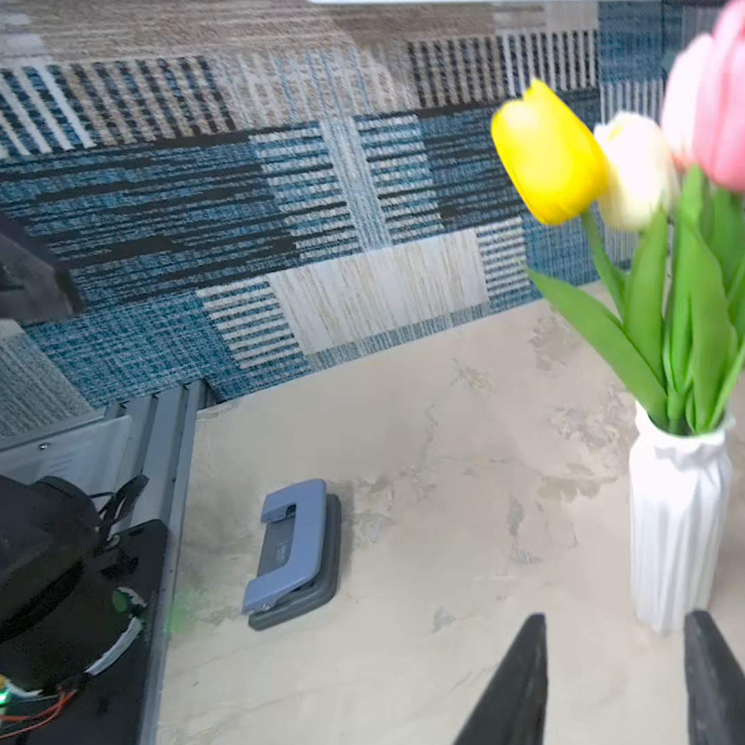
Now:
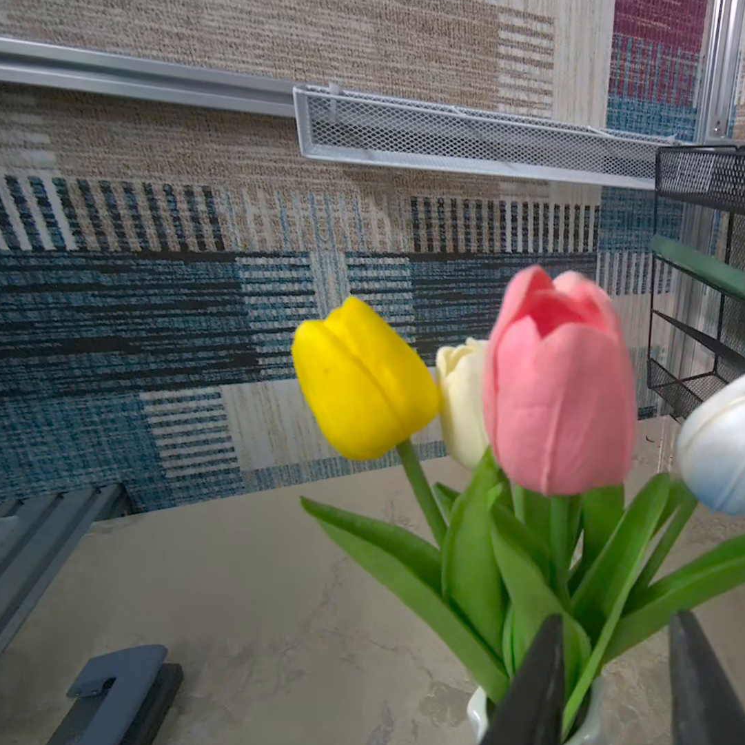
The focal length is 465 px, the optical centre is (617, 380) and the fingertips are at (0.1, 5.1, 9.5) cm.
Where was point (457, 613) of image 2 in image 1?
[632, 344]
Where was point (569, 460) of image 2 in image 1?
out of view
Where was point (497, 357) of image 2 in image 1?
[728, 71]
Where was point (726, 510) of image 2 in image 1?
out of view
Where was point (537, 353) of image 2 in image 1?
out of view
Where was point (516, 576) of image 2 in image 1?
[706, 277]
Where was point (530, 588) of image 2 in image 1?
[713, 288]
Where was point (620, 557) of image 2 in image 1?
out of view
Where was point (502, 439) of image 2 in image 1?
[726, 142]
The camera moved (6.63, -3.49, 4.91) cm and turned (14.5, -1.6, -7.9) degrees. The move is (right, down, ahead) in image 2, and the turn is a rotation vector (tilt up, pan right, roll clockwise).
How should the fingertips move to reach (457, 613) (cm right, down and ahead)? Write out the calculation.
In image 1: (632, 344)
Lens distortion: small
With the camera's turn undone = (632, 344) rotated by (-14.5, 1.6, 7.9) degrees = (642, 466)
Shift in x = 642 - 457 = 185 px
Pixels from centre = 642 - 617 = 25 px
Depth = (focal length × move right - pixels from centre × move ahead) / shift = (465 × 6.63 - 25 × 4.91) / 185 = (3082.95 - 122.75) / 185 = 2960.2 / 185 = 16.0 cm
Right of the camera ≈ -5.5 cm
Down from the camera ≈ 7.5 cm
From the fingertips = (right, down, depth) - fingertips = (-5.5, 7.5, 16.0) - (0.1, 5.1, 9.5) = (-5.6, 2.4, 6.5) cm
Would closing now pinch that exact spot? no
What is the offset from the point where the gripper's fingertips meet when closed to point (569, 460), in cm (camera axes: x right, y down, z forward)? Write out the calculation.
In image 1: out of view, so can't triangulate
Depth by eye ≈ 9.6 cm
Right of the camera ≈ -1.0 cm
Down from the camera ≈ 1.5 cm
From the fingertips = (right, down, depth) - fingertips = (-1.0, 1.5, 9.6) - (0.1, 5.1, 9.5) = (-1.1, -3.6, 0.1) cm
Would closing now pinch that exact spot? no
